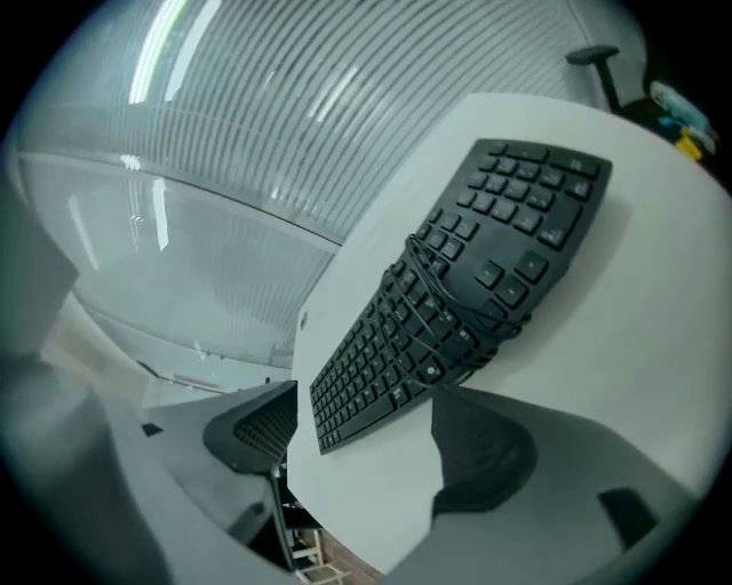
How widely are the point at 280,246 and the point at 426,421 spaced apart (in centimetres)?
48.1

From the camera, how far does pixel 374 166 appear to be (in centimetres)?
31.2

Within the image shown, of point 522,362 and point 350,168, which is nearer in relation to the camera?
point 522,362

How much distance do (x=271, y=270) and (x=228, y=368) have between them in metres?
1.093

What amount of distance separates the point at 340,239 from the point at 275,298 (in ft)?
1.124

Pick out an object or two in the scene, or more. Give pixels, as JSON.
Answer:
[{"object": "cable", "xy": [440, 301]}]

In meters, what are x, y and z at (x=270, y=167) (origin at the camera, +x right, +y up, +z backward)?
(-0.195, 0.252, -0.280)

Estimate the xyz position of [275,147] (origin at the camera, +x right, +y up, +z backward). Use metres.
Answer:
(-0.177, 0.277, -0.253)

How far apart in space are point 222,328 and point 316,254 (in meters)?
0.638

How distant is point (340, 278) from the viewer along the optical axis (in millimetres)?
392

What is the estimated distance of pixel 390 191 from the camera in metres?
0.305

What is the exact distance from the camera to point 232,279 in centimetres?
48.4

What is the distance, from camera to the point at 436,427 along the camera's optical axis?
7.6cm

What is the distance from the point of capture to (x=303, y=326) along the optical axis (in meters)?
0.536

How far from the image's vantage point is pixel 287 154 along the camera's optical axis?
269 mm

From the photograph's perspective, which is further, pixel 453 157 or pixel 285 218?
pixel 285 218

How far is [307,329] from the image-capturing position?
500 mm

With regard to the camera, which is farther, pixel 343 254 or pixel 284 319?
pixel 284 319
